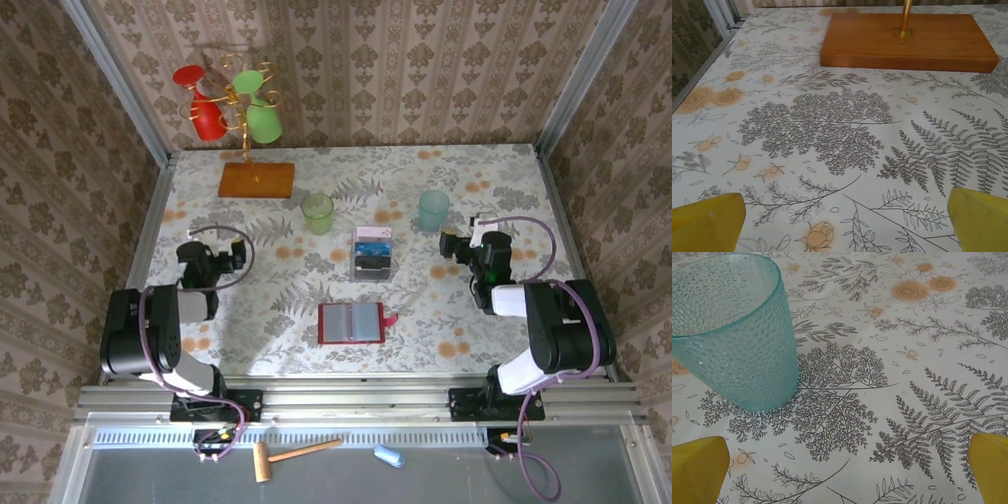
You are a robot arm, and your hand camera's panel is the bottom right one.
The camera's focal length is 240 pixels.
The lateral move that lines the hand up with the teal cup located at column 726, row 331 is 5.6 cm to the left.
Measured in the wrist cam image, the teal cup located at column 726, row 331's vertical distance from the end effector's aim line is 3.5 cm up.
